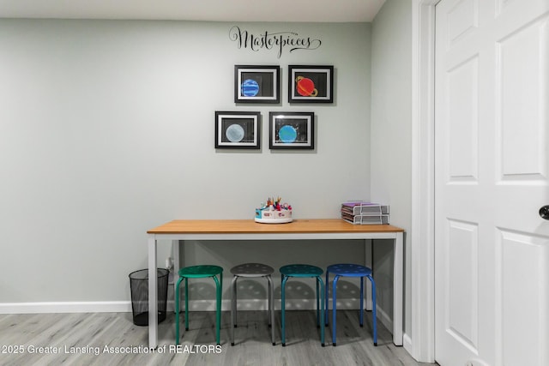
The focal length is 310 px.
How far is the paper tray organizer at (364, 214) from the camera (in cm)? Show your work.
Edge pixels: (340, 212), (389, 212)
Actual span ≈ 34.6 cm
Apparent span = 389 − 340 = 49 px
Distance from the camera = focal length × actual span ÷ apparent span = 310 × 34.6 ÷ 49 = 218.9 cm
